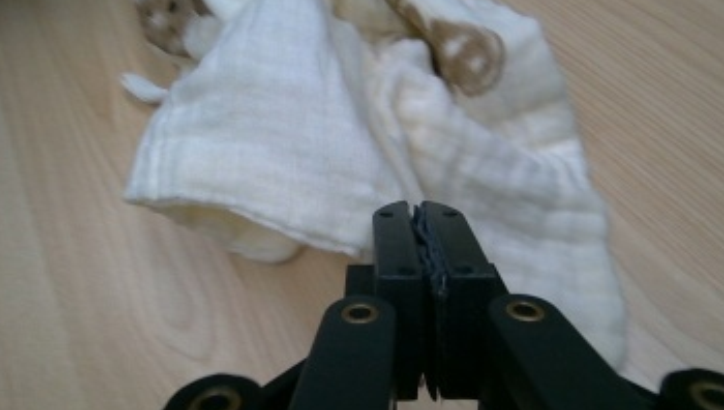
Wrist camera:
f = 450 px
[request] how far apart the surface at x=127, y=160 and the surface at x=247, y=187
[reply] 10.5cm
[request] Report the depth value at the surface at x=247, y=187.
[reply] 10.3cm
[request] How far do you reckon the surface at x=178, y=40 is from the surface at x=449, y=340?
[reply] 17.5cm
